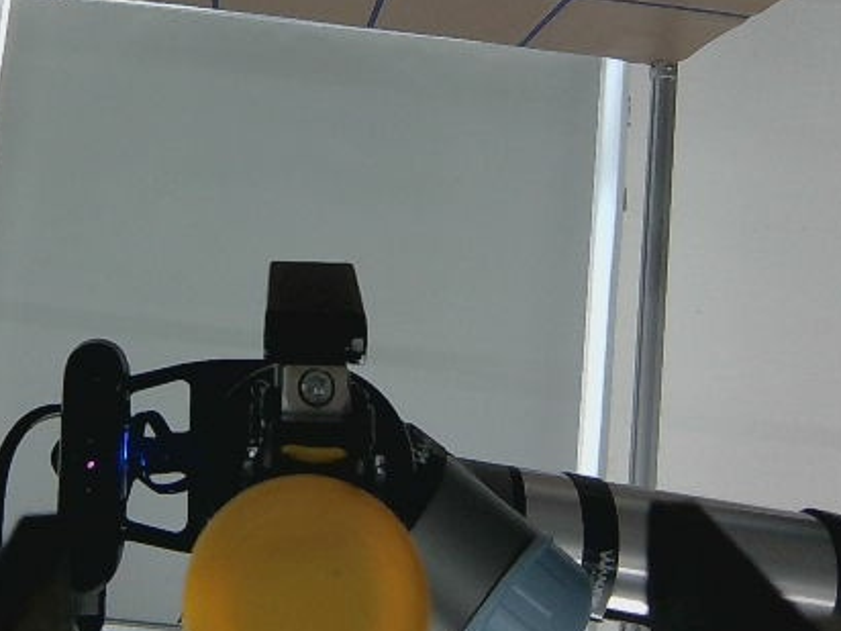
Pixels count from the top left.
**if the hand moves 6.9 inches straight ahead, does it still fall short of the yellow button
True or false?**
False

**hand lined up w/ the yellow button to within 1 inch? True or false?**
False

